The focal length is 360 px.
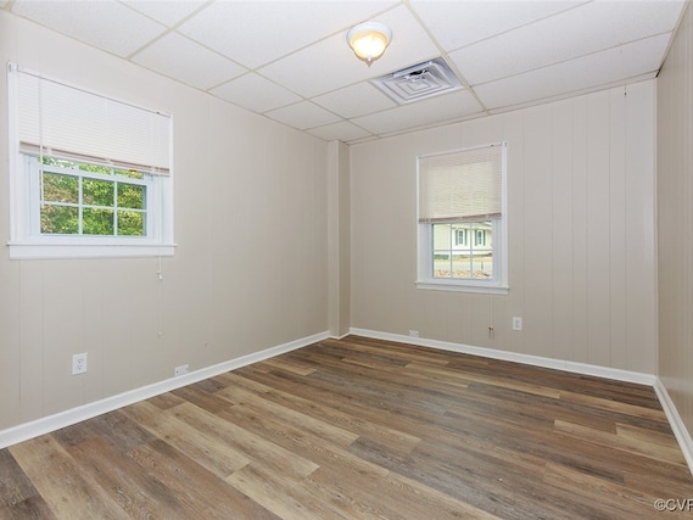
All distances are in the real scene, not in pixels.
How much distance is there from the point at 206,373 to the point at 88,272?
1296 mm

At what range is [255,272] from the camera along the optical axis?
3697 millimetres

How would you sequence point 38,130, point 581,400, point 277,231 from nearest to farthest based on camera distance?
point 38,130
point 581,400
point 277,231

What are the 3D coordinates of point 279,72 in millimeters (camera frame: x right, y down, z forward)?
(-525, -1466, 2836)

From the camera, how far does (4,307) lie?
2111 mm

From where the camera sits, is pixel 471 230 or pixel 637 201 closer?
pixel 637 201

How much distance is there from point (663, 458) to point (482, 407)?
98 centimetres

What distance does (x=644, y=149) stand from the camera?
3051 millimetres

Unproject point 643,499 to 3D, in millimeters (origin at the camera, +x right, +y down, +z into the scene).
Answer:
(1361, 1100, 1690)

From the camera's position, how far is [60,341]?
235cm

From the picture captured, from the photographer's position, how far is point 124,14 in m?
2.13

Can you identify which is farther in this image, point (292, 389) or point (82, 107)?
point (292, 389)

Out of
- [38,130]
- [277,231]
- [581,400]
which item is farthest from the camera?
[277,231]

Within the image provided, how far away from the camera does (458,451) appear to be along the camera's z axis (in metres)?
2.11

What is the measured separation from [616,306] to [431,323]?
173 cm

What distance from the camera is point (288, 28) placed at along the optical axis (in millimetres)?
2282

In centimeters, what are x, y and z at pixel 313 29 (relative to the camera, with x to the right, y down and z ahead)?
(-21, -146, 230)

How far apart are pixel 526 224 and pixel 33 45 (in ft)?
13.4

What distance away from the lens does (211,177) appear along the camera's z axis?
3.24 m

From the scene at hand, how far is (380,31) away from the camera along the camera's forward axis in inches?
89.3

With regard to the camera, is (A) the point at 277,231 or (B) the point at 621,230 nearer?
(B) the point at 621,230

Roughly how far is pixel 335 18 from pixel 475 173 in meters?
2.28

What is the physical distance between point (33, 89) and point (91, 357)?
5.77 feet
